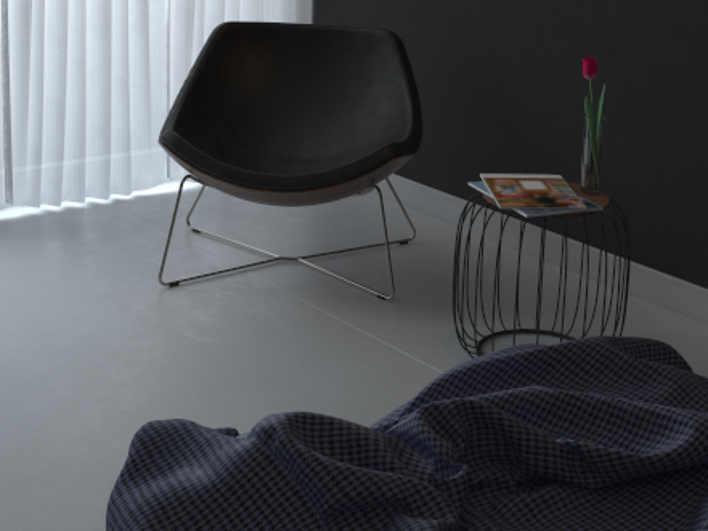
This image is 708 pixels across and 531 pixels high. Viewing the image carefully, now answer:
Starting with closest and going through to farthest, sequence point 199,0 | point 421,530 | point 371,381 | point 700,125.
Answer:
point 421,530 → point 371,381 → point 700,125 → point 199,0

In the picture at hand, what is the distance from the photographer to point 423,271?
438cm

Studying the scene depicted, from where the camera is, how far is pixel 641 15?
4.01m

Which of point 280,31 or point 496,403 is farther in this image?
point 280,31

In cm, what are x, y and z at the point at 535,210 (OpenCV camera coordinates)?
(44, -13, 348)

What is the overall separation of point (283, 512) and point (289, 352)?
6.54 ft

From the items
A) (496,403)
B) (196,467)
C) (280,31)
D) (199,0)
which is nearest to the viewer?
(196,467)

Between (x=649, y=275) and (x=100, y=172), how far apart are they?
6.34 ft

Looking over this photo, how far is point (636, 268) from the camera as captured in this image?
4.20m

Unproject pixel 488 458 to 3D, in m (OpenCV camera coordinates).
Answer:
(0.18, 0.25, 1.93)

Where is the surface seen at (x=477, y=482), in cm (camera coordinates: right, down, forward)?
(16, 28, 190)

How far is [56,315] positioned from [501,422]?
2.28 m

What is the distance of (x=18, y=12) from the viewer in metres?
4.57

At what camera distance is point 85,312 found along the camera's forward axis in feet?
13.0

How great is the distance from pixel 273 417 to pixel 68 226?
3003 millimetres

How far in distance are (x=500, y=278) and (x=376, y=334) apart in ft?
2.03

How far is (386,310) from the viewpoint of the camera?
4056mm

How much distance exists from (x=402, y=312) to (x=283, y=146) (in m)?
0.74

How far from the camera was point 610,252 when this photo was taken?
14.1ft

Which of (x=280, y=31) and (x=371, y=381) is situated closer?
(x=371, y=381)

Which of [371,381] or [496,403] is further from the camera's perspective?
[371,381]

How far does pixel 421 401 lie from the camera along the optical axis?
6.85 feet

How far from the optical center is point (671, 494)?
1899mm
